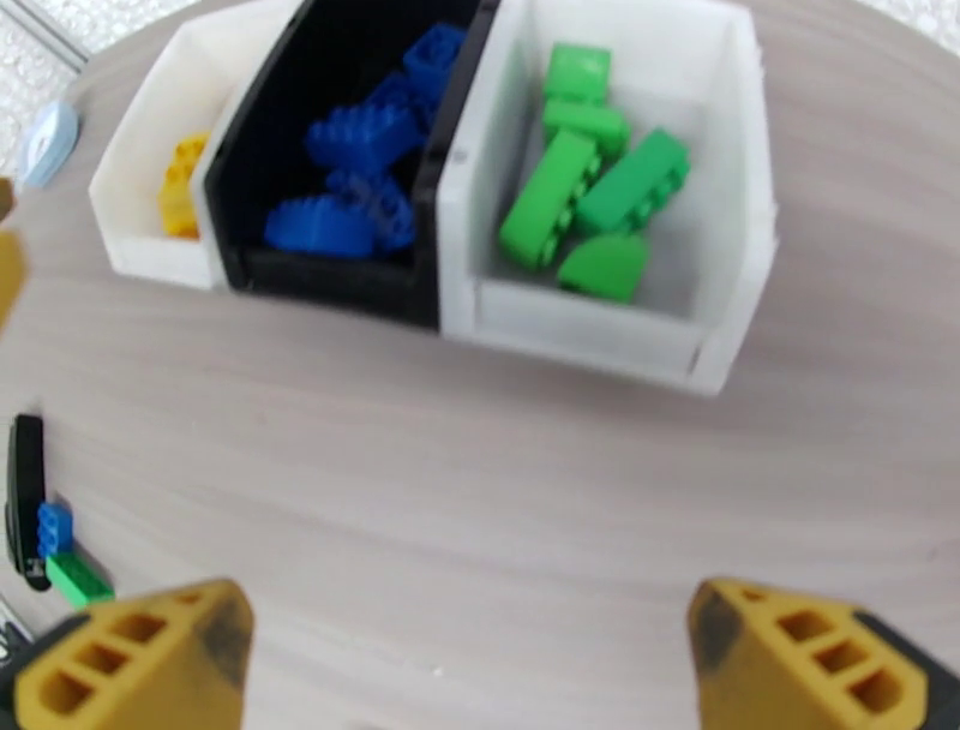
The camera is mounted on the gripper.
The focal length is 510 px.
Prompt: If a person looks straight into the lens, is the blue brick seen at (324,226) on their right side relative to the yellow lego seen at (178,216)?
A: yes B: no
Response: B

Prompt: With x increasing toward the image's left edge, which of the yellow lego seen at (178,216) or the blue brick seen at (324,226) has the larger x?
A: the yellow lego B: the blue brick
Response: A

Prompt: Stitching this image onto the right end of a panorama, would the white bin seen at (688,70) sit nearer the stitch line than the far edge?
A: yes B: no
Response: B

